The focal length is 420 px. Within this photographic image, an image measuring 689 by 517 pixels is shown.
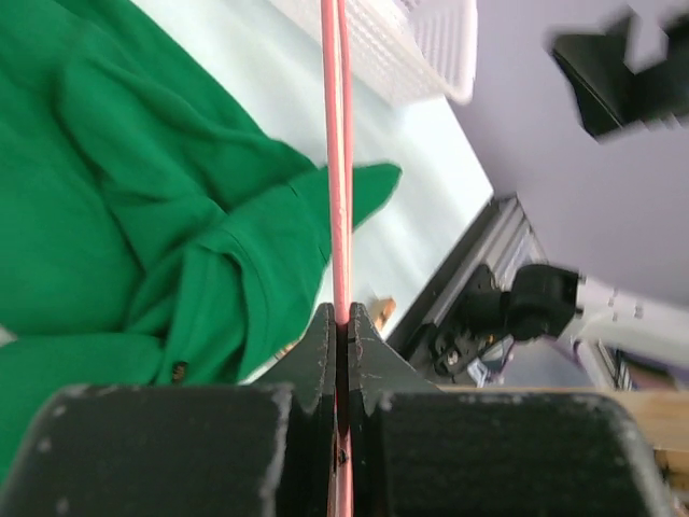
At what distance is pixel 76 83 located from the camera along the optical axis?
0.268 m

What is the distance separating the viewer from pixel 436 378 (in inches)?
20.62

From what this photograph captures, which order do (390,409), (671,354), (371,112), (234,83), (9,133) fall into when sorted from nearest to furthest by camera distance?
(390,409) → (9,133) → (234,83) → (671,354) → (371,112)

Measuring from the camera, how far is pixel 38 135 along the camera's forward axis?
268 mm

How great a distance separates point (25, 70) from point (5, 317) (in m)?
0.155

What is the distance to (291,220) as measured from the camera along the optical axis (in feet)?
1.181

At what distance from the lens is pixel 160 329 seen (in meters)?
0.282

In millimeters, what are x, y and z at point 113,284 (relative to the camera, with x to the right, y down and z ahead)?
(-170, 17, 302)

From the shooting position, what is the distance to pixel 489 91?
0.720 m

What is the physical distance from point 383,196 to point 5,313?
14.05 inches

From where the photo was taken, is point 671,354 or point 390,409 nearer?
point 390,409

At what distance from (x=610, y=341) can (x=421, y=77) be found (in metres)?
0.378

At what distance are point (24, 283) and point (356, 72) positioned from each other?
433mm

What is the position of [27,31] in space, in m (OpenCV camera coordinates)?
(-0.199, -0.143, 0.259)

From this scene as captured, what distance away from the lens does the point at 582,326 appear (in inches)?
18.56

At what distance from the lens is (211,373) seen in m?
0.301

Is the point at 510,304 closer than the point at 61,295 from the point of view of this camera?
No
